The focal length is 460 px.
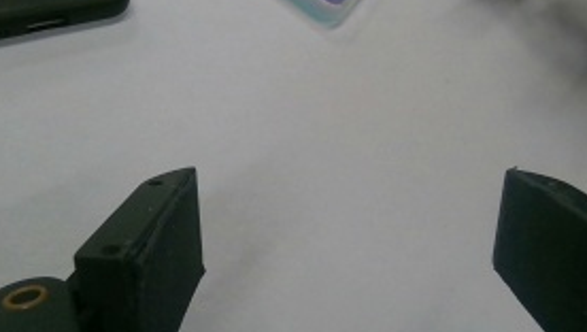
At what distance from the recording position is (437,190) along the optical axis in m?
0.218

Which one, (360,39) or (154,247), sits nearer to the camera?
(154,247)

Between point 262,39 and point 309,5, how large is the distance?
4.4 centimetres

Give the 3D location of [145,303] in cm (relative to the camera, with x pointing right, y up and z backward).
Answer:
(-2.2, -2.1, -6.9)

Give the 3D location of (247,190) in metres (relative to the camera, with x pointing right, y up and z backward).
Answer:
(-0.017, -0.010, -0.177)

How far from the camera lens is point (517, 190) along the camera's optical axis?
0.097 meters

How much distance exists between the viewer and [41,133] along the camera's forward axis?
0.514 ft

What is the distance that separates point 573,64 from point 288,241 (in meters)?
0.290

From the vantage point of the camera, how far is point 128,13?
0.652 ft

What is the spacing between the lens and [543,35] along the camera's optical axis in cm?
34.7

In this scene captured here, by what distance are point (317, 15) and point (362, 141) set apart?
0.258 ft

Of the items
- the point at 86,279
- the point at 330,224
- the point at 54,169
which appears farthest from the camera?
the point at 330,224

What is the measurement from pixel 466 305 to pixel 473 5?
0.225m

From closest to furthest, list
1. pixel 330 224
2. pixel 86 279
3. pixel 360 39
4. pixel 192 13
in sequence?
pixel 86 279, pixel 330 224, pixel 192 13, pixel 360 39

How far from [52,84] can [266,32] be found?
100 millimetres

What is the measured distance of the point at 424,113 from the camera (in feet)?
0.799

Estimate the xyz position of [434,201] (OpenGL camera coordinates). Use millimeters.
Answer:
(66, -16, -214)

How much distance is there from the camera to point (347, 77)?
9.20 inches

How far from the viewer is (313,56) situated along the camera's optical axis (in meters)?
0.232

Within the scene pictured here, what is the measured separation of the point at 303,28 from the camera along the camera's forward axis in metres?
0.239

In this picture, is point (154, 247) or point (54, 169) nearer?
point (154, 247)

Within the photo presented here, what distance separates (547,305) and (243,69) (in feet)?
0.518
